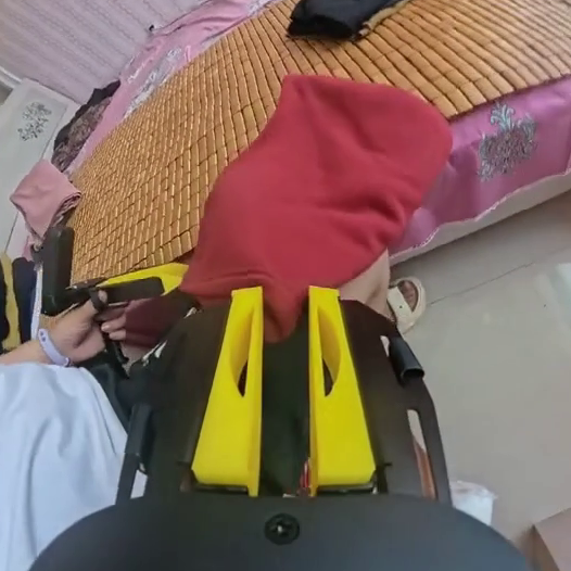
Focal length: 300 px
the spot at (59,92) range from camera:
155.5 cm
the spot at (507,188) depth (from camera):
43.4 cm
the spot at (173,126) camera depth:
69.6 cm
camera distance difference the spot at (508,436) vs the spot at (394,518):
49.9 cm
